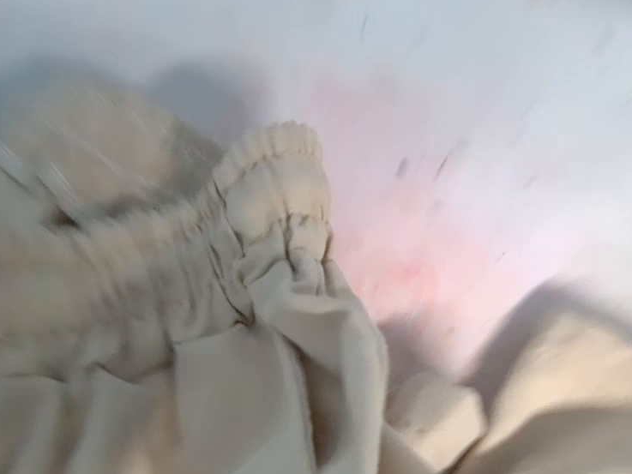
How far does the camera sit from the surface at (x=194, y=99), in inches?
Roughly 10.0 in from the viewpoint.
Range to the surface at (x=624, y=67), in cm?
About 25.9 cm.
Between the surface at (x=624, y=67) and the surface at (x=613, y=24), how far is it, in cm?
1.8 cm or so.
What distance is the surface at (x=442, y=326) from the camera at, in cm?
23.4 cm or so.
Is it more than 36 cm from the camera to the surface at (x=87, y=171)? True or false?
false
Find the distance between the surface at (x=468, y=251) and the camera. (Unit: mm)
The camera is 241 mm from the surface at (x=468, y=251).
